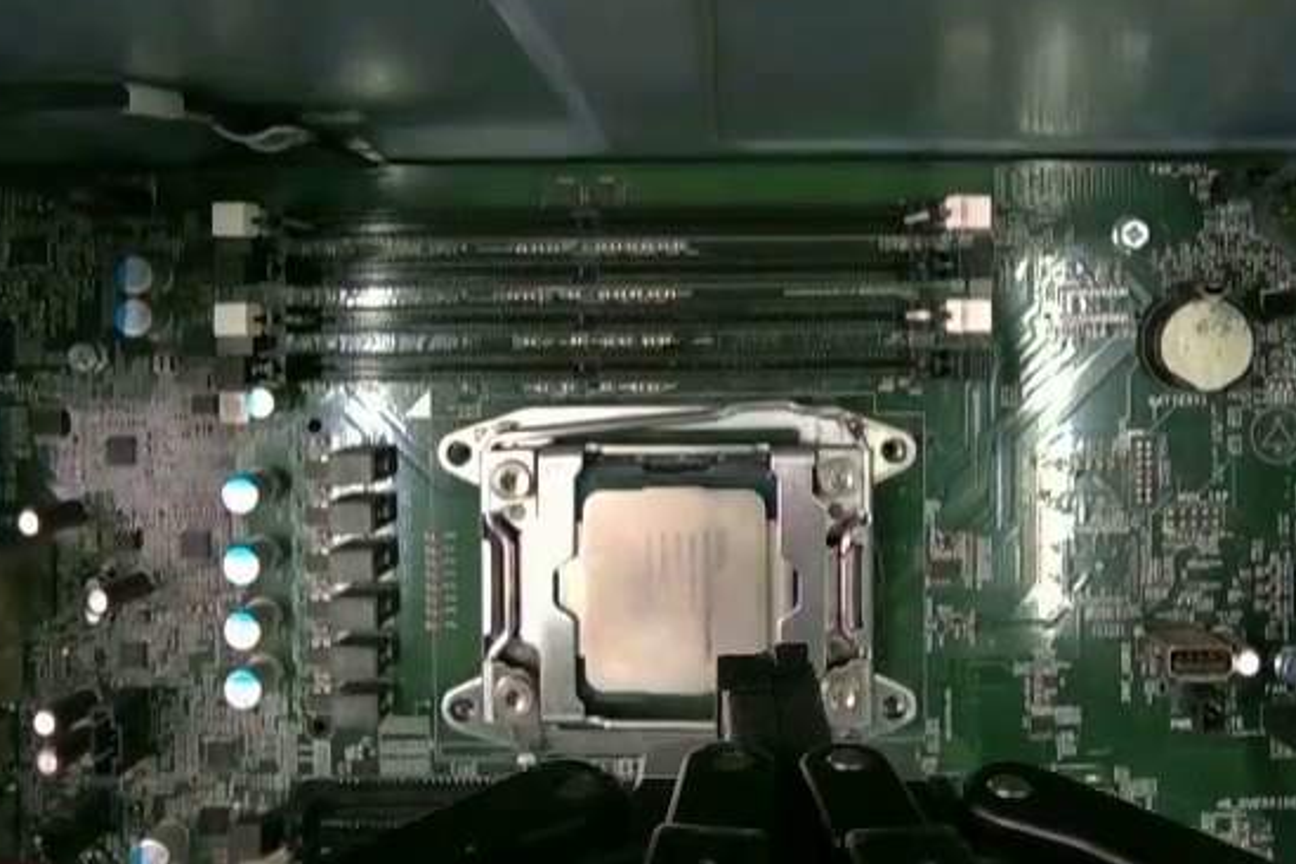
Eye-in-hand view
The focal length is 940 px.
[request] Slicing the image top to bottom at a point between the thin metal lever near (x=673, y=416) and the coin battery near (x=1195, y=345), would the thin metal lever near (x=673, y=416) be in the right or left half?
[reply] Left.
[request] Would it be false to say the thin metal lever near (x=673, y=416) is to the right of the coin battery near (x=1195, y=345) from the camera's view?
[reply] Yes.
